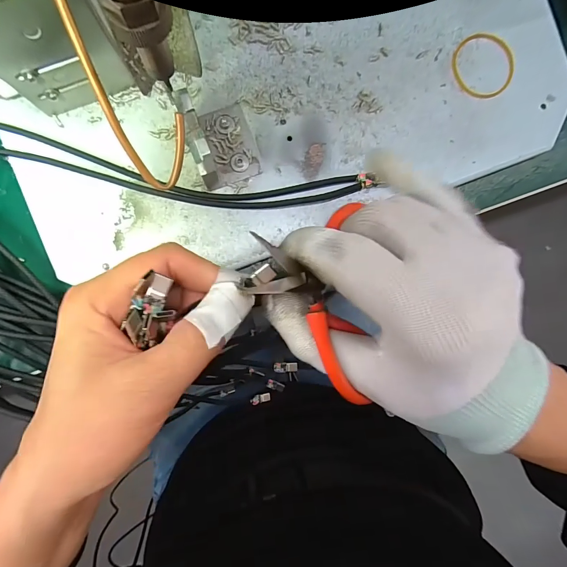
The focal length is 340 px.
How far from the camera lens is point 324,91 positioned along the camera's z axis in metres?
0.245

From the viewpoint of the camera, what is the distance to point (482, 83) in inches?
9.97

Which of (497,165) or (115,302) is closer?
(115,302)

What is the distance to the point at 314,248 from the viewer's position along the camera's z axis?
133mm

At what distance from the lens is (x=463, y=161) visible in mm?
254

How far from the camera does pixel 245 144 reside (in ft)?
0.778

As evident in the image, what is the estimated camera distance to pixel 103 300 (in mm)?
146

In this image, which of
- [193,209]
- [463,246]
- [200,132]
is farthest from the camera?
[193,209]

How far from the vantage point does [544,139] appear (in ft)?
0.852

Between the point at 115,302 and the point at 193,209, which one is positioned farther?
the point at 193,209

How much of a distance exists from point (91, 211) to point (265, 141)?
0.127m

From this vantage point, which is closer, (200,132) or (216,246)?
(200,132)

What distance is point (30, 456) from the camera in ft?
0.456

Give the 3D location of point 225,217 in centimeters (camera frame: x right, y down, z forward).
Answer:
(-4.0, -4.5, 23.8)

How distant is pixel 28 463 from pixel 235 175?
0.623 feet

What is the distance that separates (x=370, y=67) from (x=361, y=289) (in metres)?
0.202

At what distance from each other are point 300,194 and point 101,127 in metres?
0.141

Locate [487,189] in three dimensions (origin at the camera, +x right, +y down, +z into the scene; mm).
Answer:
(158, -73, 266)

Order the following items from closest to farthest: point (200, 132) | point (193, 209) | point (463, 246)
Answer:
point (463, 246), point (200, 132), point (193, 209)

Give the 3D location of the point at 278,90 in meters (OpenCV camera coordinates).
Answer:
(-0.003, -0.135, 0.241)

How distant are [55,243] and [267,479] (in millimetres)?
237

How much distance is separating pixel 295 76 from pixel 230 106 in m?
0.051

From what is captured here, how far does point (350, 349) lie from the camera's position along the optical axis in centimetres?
15.1
